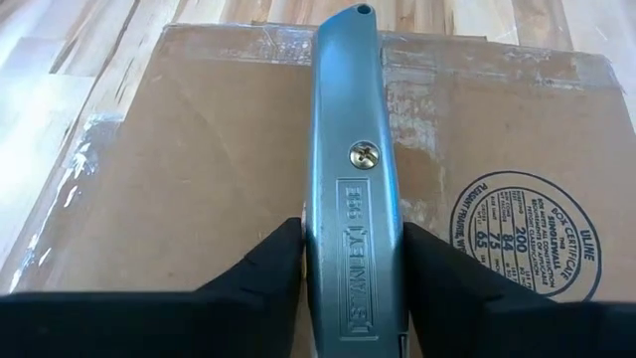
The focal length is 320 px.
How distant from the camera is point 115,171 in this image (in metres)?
0.118

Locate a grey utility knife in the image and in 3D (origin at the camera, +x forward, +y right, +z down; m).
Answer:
(355,179), at (0.098, 0.010, -0.001)

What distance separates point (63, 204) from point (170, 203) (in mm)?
174

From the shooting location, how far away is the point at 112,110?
0.843 ft

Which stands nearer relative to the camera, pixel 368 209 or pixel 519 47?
pixel 368 209

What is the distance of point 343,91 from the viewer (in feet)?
0.365

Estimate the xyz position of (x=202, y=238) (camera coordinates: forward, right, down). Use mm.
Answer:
(106, -39, 19)

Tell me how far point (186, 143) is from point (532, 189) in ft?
0.421

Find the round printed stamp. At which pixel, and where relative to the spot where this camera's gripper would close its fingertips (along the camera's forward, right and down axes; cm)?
[526, 234], offset (0.0, 6.1, -0.1)

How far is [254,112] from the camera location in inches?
4.89

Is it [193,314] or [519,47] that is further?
[519,47]

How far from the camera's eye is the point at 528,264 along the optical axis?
0.106 metres

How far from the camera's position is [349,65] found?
116 millimetres

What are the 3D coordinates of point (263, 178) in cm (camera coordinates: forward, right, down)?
(11.4, -2.0, -0.1)

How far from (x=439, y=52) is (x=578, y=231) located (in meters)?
0.087

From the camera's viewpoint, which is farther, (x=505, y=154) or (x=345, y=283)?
(x=505, y=154)

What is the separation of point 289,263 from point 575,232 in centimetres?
10.3

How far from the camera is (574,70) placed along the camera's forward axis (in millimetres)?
138

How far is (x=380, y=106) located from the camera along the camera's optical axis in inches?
4.29
